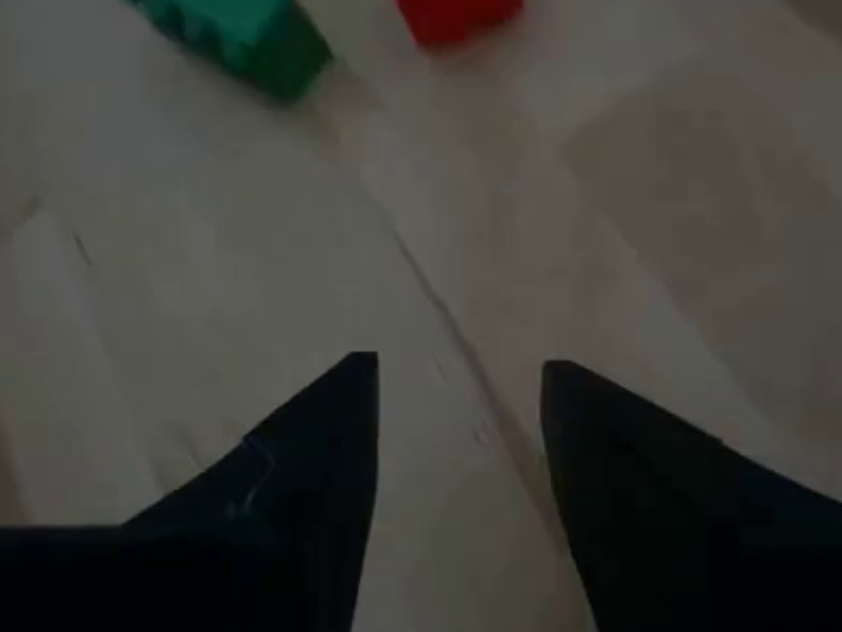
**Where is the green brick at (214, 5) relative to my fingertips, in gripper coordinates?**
Left by 6.1 cm, up by 5.4 cm and forward by 10.4 cm.

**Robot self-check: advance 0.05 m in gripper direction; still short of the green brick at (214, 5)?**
Yes.

